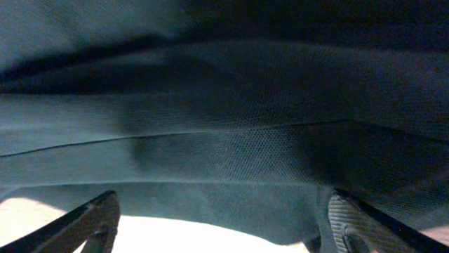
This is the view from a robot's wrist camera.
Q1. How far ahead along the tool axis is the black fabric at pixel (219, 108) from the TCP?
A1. 10 mm

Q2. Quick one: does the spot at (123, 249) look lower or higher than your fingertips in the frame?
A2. lower

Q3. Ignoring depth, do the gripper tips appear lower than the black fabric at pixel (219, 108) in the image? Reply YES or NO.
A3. YES

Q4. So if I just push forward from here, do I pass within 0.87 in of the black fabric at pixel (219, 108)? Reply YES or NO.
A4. NO

